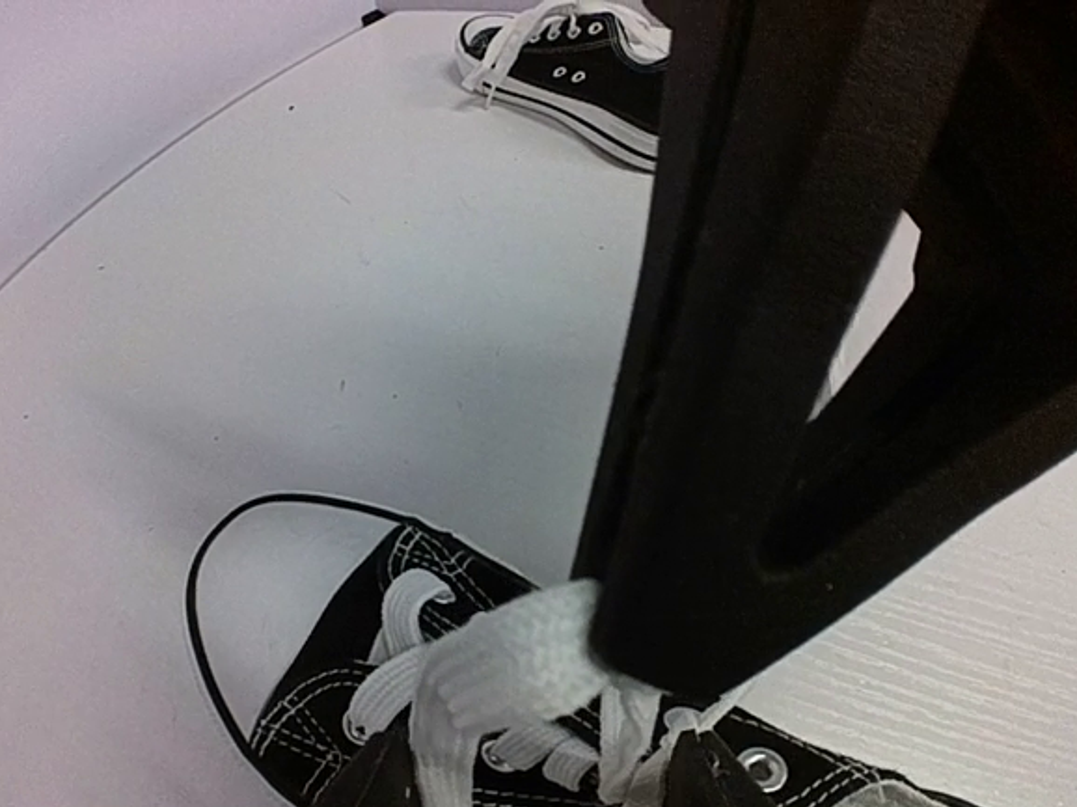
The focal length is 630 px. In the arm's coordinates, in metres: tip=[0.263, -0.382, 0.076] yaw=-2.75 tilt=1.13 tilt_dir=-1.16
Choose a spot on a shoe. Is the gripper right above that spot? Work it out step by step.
Shoe: pixel (576, 64)
Where the gripper would land: (552, 756)
Error right in the image ≈ 0.015 m
Error up in the image ≈ 0.376 m
Image right, in the arm's axes = (cos(yaw), sin(yaw)) = (cos(-2.75), sin(-2.75)) = (-0.924, -0.382)
Image up, in the arm's axes = (-sin(yaw), cos(yaw)) = (0.382, -0.924)
Move = error right × image right + error up × image up = 0.015 × (-0.924, -0.382) + 0.376 × (0.382, -0.924) = (0.130, -0.353) m
New position = tip + move = (0.263, -0.382) + (0.130, -0.353) = (0.393, -0.735) m
Length of the move = √(0.130² + (-0.353)²) = 0.376 m
Lined up (within 0.02 m)? 0.376 ≥ 0.02, so no
